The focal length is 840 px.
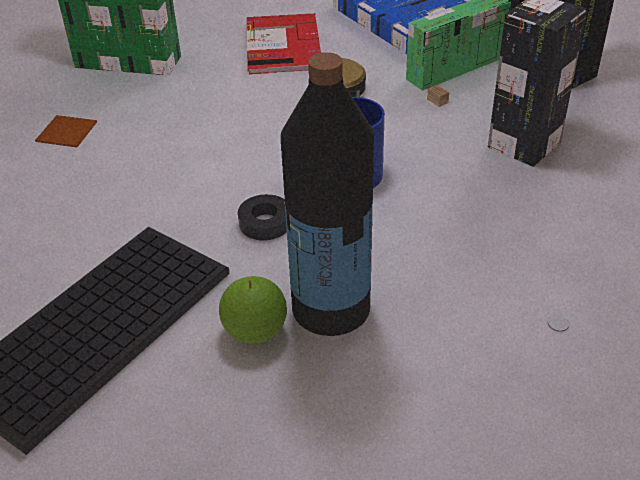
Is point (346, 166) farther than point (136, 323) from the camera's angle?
No

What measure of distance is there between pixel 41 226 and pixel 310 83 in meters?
0.481

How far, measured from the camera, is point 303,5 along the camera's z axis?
1.488 meters

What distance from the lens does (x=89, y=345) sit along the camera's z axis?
34.87 inches

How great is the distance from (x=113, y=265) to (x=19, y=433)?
0.235 m

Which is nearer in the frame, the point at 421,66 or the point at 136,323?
the point at 136,323

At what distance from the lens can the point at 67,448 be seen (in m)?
0.810

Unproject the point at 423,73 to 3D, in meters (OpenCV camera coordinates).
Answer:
(0.154, -0.248, 1.249)

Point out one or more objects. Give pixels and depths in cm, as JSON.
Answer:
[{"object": "bottle", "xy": [328, 202], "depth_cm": 78.4}, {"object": "coin", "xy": [558, 323], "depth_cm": 91.1}]

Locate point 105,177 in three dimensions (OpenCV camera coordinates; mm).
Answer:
(-289, -84, 1129)

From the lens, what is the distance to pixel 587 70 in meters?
1.260

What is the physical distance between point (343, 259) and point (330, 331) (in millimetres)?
105

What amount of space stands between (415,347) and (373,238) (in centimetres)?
17.9

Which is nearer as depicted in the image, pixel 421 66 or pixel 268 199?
pixel 268 199

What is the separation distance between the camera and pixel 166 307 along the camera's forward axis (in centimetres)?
92.3

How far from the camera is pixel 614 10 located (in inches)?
56.90

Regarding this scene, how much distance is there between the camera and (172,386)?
2.831ft

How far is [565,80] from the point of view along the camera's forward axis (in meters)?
1.074
